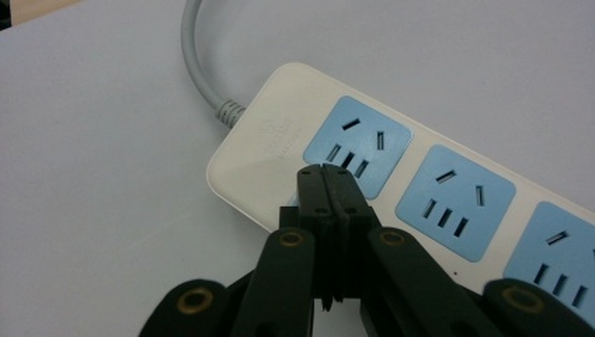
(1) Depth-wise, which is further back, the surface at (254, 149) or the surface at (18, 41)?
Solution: surface at (18, 41)
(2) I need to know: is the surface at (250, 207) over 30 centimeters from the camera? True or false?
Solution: false
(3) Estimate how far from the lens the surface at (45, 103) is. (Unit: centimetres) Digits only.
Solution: 18.4
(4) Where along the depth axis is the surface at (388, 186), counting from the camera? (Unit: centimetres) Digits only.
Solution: 11.8
